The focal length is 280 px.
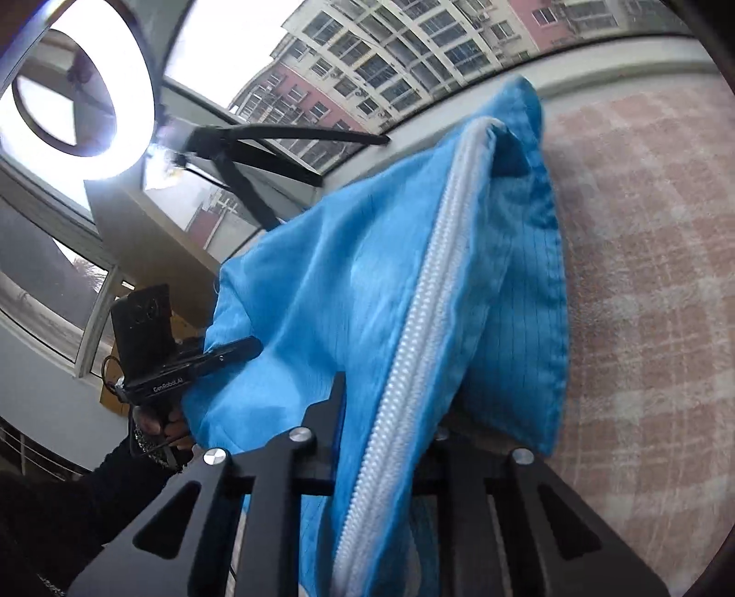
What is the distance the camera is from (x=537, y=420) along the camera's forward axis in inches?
3.47

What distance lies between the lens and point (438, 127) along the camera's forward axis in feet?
0.692

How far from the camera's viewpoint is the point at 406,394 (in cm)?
6.2

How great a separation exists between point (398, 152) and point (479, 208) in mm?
209

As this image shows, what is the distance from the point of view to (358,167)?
28.9 centimetres

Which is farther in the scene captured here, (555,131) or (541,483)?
(555,131)

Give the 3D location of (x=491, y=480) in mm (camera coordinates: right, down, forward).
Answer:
(32, 46, 58)

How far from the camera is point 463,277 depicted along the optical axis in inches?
2.69

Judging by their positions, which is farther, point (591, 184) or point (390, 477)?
point (591, 184)

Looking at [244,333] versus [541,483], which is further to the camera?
[244,333]

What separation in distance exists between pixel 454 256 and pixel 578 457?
0.307ft

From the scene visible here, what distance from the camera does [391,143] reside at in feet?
0.844

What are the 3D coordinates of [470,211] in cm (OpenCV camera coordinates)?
(2.8, -2.5, 7.1)

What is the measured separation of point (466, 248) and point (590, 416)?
3.35 inches

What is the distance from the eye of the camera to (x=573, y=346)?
0.310ft

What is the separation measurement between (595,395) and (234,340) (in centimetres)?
25.8

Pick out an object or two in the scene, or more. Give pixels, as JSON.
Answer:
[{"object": "garment", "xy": [331, 294]}, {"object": "lit ring light", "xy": [78, 92]}, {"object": "white zipper", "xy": [427, 294]}]

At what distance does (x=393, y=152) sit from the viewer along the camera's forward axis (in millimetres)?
249
